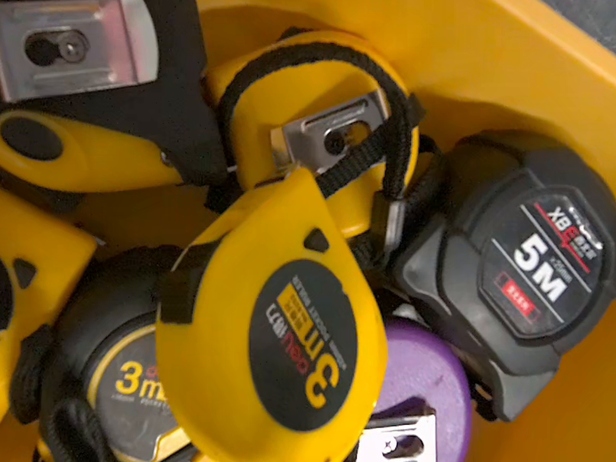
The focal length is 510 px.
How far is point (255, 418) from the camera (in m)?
0.107
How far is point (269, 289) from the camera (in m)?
0.113
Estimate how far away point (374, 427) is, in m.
0.154
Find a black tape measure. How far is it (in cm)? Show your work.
Location: (513, 271)
Edges: (440, 208), (586, 333)
Apparent size = √((586 − 440)² + (333 − 208)²) = 192 px
True size ≈ 6.0 cm
Depth = focal length × true size / apparent size = 510 × 6.0 / 192 = 15.9 cm
